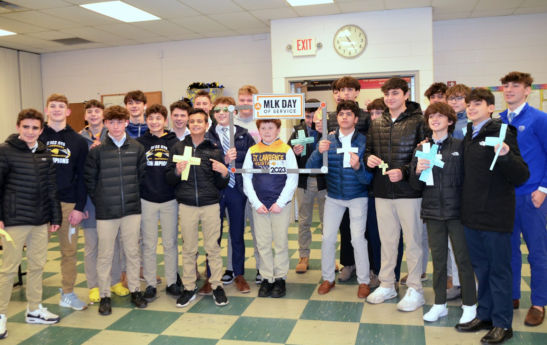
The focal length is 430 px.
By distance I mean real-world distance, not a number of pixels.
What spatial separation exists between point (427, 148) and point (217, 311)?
6.91ft

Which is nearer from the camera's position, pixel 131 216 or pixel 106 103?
pixel 131 216

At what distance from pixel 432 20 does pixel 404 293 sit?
5469 mm

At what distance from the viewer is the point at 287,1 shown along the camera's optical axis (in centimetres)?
633

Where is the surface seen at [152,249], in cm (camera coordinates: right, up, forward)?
(-110, -69, 392)

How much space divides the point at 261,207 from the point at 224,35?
550 centimetres

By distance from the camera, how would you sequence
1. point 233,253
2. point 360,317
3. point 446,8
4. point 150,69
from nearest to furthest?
point 360,317, point 233,253, point 446,8, point 150,69

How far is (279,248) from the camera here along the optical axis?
12.8 ft

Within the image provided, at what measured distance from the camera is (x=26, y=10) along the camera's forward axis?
6340 millimetres

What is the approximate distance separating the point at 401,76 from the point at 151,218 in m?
4.97

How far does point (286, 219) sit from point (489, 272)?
1657 mm

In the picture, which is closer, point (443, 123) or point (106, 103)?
point (443, 123)

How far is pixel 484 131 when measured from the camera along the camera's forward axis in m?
2.88

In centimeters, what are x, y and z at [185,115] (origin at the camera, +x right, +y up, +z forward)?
(-81, 53, 399)

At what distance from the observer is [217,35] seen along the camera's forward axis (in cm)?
832

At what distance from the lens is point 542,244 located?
3.17m

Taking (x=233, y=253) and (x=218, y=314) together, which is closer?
(x=218, y=314)

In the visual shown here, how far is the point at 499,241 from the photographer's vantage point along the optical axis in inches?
112

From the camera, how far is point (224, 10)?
6.71 meters

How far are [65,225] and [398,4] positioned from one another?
5.56 m

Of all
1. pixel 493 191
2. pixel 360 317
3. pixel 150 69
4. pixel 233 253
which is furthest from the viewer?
pixel 150 69

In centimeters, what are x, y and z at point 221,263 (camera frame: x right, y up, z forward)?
(-46, -80, 381)

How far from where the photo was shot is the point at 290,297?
3.83 metres
